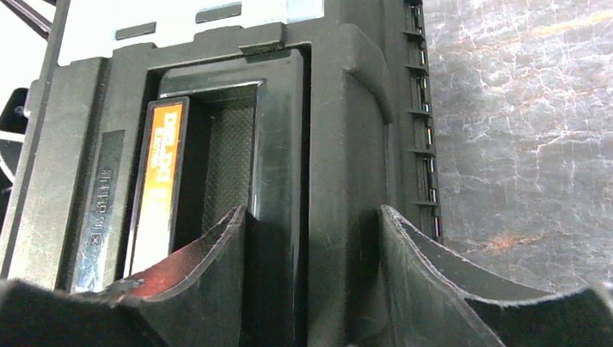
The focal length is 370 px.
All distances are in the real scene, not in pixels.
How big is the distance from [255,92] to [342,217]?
0.061 meters

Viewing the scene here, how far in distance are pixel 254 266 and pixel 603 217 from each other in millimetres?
222

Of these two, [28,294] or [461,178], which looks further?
[461,178]

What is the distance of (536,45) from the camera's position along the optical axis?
0.263 meters

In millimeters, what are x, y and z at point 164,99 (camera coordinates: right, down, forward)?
(-60, -32, 159)

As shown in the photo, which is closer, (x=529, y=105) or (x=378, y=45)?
(x=378, y=45)

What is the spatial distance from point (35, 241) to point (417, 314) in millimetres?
160

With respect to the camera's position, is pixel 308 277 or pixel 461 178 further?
pixel 461 178

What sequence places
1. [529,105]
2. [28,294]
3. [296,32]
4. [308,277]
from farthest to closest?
[529,105] > [296,32] > [308,277] > [28,294]

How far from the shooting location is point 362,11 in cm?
15.8

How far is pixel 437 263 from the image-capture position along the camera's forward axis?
0.287ft

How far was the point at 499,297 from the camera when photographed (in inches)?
2.39

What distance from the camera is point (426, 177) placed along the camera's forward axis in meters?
0.187

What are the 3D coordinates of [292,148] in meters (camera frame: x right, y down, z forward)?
(-0.005, -0.009, 0.135)

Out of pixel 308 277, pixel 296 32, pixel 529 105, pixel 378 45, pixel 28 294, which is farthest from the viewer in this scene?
pixel 529 105

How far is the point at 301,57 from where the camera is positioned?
0.143 m

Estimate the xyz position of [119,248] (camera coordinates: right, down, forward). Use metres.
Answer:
(-0.074, 0.030, 0.150)

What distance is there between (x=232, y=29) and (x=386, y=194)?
93 millimetres

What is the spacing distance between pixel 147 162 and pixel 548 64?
0.881 feet

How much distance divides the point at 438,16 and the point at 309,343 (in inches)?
11.68

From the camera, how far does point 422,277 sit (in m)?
0.085

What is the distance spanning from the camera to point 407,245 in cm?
10.2

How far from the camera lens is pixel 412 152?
179mm
